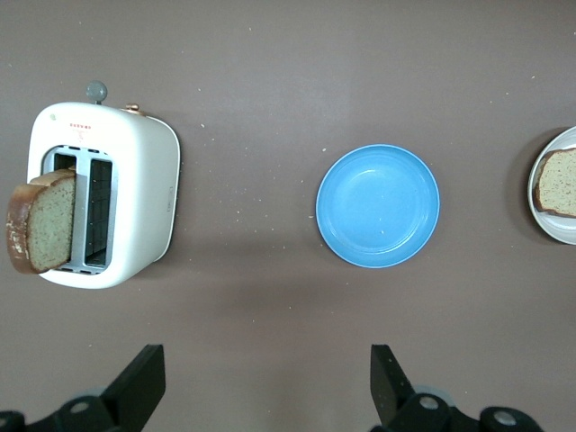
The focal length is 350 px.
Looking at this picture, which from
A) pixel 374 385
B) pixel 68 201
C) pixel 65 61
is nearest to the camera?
pixel 374 385

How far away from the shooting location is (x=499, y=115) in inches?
22.11

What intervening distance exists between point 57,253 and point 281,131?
1.144 feet

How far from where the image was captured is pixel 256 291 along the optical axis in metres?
0.597

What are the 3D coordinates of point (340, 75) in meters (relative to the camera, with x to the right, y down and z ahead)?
(0.078, -0.227, 0.546)

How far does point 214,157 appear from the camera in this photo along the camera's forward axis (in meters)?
0.560

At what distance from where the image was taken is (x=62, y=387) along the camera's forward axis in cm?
61.8

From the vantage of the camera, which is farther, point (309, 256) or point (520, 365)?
point (520, 365)

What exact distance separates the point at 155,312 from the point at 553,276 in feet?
2.284

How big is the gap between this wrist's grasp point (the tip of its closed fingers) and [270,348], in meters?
0.481

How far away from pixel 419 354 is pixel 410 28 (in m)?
0.547

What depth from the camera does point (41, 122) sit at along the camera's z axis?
0.388 meters

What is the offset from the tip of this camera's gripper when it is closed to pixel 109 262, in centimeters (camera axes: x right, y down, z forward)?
(-20.9, -1.1, 25.4)

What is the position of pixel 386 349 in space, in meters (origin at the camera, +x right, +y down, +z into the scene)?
(0.040, 0.054, 0.144)

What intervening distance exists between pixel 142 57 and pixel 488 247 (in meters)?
0.644

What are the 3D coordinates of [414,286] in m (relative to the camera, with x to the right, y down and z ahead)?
(0.214, 0.116, 0.603)

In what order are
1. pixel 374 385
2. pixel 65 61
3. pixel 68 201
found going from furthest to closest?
pixel 65 61, pixel 68 201, pixel 374 385

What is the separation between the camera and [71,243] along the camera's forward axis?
0.421 metres

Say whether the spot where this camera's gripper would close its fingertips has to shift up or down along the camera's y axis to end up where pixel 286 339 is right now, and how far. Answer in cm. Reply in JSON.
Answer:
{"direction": "down", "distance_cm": 14.8}

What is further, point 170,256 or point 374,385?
point 170,256

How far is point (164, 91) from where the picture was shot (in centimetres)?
54.3

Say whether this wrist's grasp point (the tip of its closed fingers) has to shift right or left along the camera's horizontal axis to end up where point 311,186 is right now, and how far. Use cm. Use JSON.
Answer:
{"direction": "right", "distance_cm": 4.4}

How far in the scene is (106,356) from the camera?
0.610 meters

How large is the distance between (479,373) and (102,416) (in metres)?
0.701

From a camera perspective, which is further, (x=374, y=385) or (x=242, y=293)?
(x=242, y=293)

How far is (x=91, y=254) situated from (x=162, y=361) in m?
0.342

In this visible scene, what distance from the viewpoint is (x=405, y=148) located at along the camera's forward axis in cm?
56.6
